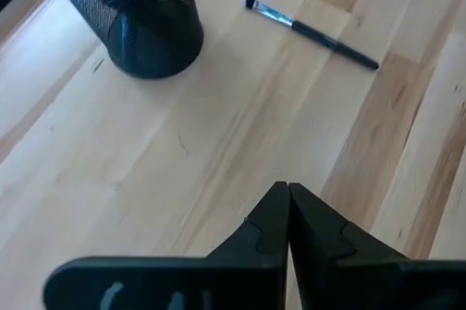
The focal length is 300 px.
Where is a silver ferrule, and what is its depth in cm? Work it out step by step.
Position in the image: (261, 8)
Edges: (254, 4), (292, 23)
Span in the image = √((292 − 254)² + (23 − 4)²) = 42 px
Actual span ≈ 3.9 cm
Distance from the camera = focal length × actual span / span in the image = 300 × 3.9 / 42 = 27.9 cm
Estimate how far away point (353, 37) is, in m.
0.266
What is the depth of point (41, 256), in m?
0.203
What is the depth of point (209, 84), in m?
0.246
